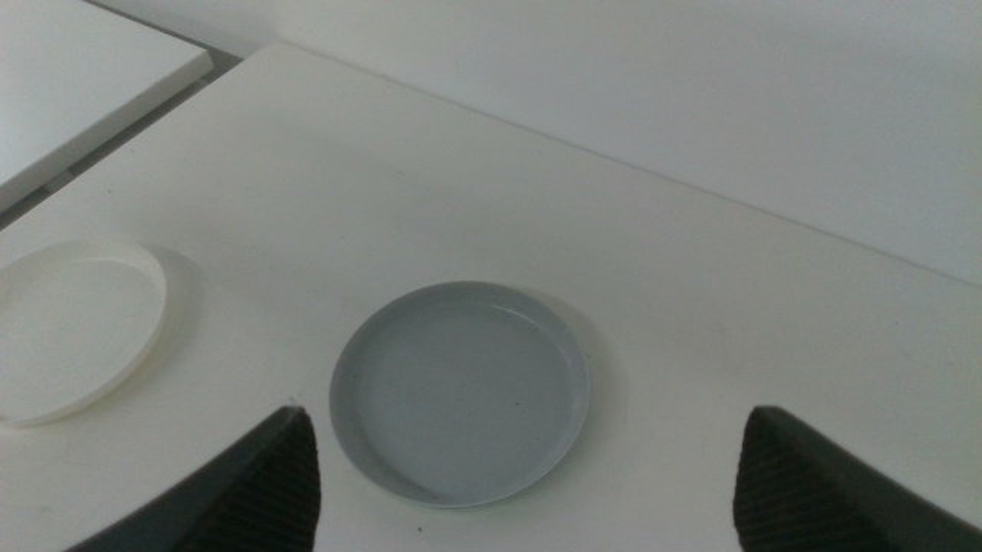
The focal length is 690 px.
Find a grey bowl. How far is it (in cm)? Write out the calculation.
Position in the image: (459, 390)
Edge pixels: (330, 394), (589, 394)
Size in pixels = 589 - 330 = 259 px
Actual size ≈ 18.9 cm
Depth = focal length · actual size / size in pixels = 690 · 18.9 / 259 = 50.4 cm
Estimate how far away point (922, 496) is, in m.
0.457
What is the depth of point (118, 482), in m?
0.493
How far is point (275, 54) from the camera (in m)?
0.813
